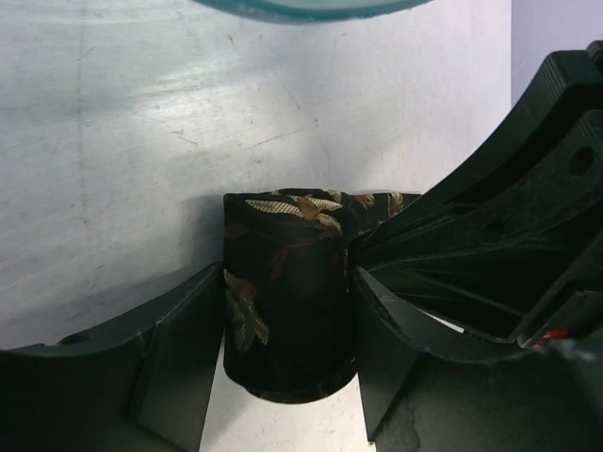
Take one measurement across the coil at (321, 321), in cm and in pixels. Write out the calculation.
True span: about 7.2 cm
Endpoints: (321, 189), (321, 397)
Span in the image = 397 - 189 = 208 px
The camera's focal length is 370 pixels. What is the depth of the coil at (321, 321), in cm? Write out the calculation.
Distance = focal length * true span / span in the image = 370 * 7.2 / 208 = 12.8 cm
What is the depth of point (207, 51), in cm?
14.0
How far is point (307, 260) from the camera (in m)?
0.120
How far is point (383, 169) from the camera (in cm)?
26.5
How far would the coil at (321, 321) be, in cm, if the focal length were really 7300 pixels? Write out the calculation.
Distance = focal length * true span / span in the image = 7300 * 7.2 / 208 = 252.7 cm
